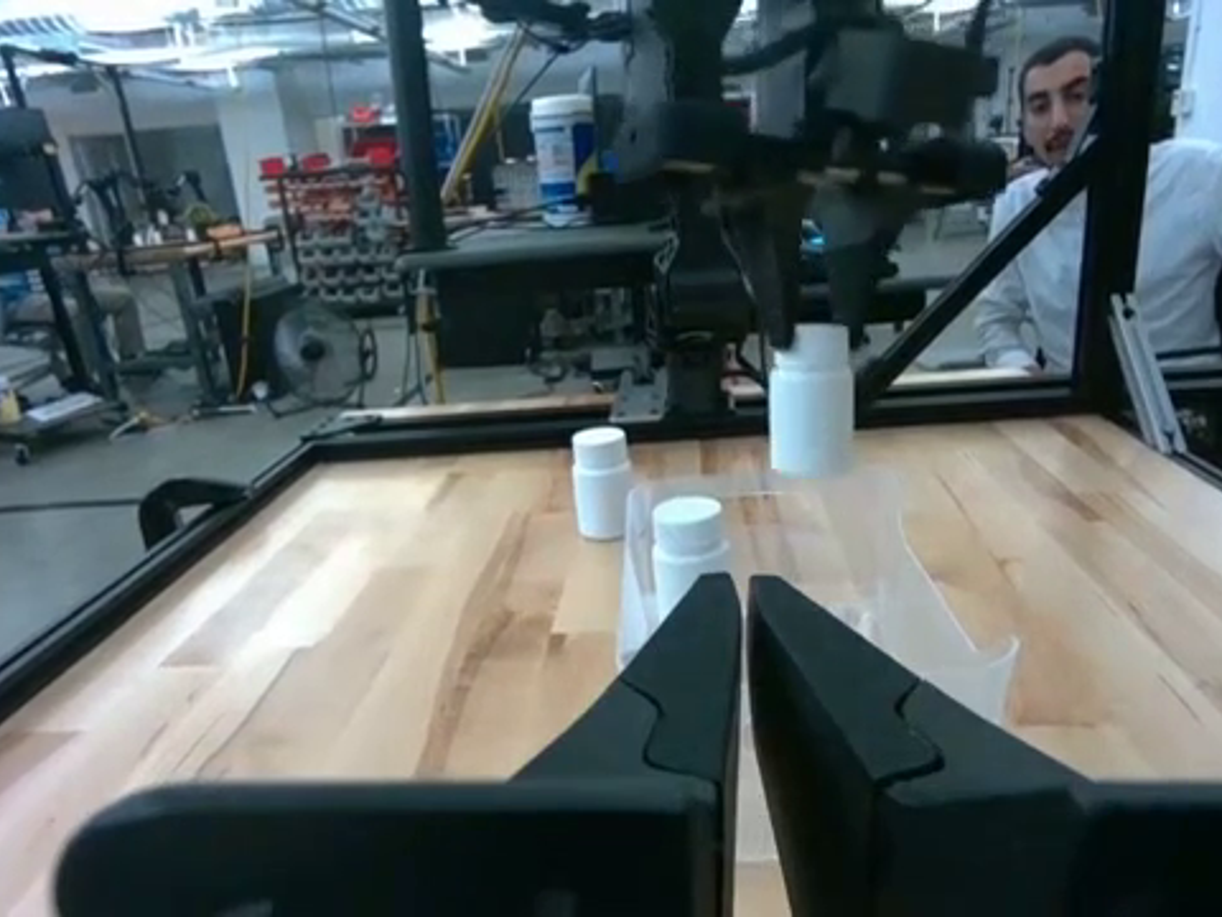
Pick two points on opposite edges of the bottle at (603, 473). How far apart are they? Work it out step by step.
Actual size ~ 7.6 cm
Edges: (603, 429), (603, 538)
Apparent size = 538 - 429 = 109 px
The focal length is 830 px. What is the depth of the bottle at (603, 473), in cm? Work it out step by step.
Distance from the camera = focal length * actual size / apparent size = 830 * 7.6 / 109 = 57.9 cm
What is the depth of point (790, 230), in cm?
37.2
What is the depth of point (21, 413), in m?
3.36
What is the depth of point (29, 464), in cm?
317.8
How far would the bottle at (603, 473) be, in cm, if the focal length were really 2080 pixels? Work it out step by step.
Distance from the camera = focal length * actual size / apparent size = 2080 * 7.6 / 109 = 145.0 cm
